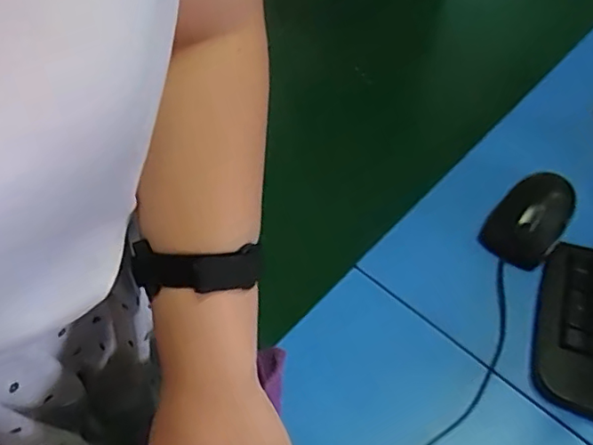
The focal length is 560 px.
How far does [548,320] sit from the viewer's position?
1.590 feet

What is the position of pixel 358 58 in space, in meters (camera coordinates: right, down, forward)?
(0.237, -0.630, 2.180)

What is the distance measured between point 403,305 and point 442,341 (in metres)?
0.044

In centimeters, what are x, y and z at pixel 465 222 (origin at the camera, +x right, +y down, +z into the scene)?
(16.8, 0.0, 57.4)

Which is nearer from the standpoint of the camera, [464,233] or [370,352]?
[370,352]

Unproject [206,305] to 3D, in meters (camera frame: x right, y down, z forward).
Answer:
(-0.053, 0.049, 0.328)

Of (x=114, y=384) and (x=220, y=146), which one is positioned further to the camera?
(x=114, y=384)

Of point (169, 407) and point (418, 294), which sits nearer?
point (169, 407)

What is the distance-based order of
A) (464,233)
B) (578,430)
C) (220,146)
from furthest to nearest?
(464,233)
(578,430)
(220,146)

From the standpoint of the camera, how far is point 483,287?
1.698ft

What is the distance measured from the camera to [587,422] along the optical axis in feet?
1.450

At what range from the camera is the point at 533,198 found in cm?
55.9

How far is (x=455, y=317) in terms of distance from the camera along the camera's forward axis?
49.5 centimetres

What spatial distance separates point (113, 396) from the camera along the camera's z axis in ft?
1.737

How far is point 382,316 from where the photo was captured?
502mm

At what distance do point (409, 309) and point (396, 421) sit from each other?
0.096 m

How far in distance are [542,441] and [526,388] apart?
1.58 inches

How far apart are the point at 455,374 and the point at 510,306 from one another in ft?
0.270

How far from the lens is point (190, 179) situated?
1.071ft

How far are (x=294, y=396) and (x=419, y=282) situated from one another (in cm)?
15.3

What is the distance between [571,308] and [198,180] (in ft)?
1.104

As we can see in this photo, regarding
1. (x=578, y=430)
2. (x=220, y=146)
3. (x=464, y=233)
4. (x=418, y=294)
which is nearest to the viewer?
(x=220, y=146)

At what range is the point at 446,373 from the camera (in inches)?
18.56
